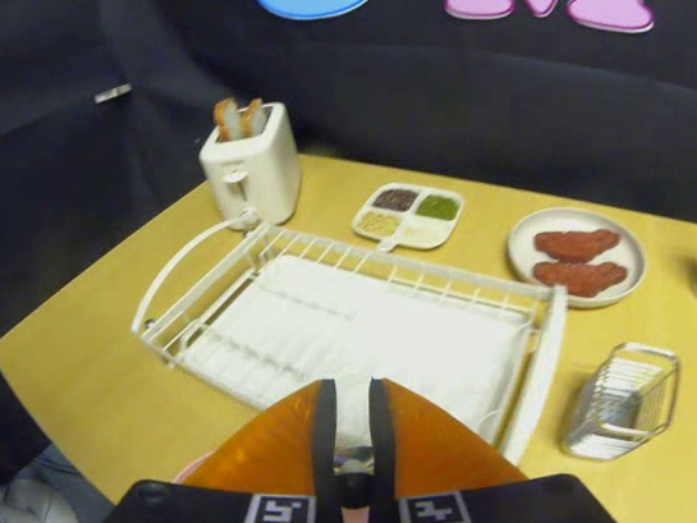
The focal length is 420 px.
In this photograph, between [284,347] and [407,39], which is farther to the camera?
[407,39]

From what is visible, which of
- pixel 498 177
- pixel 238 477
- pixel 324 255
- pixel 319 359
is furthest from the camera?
pixel 498 177

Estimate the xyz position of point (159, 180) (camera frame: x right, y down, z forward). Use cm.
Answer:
(-54.8, -25.4, 110.2)

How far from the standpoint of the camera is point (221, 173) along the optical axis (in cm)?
59.4

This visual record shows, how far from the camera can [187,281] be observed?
0.598 m

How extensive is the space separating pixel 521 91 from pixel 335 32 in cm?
37.7

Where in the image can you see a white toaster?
(251, 168)

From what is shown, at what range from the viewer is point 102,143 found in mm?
931

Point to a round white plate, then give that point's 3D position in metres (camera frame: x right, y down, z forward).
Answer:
(576,257), at (0.322, 0.001, 0.534)

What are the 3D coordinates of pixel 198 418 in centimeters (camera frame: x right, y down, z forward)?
(-16.4, 20.4, 41.5)

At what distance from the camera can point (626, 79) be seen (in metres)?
0.541

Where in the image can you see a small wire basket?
(622,402)

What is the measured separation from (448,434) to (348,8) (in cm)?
79.7

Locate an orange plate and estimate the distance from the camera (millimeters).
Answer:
[276, 449], 98 millimeters

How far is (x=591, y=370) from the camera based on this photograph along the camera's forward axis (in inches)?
15.67

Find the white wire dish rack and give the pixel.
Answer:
[347,315]

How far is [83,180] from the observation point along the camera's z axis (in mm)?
922

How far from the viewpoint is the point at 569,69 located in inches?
22.73

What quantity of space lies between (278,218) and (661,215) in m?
0.757

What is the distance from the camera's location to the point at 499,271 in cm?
55.6

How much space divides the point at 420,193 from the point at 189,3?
731 millimetres

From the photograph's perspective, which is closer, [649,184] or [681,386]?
[681,386]
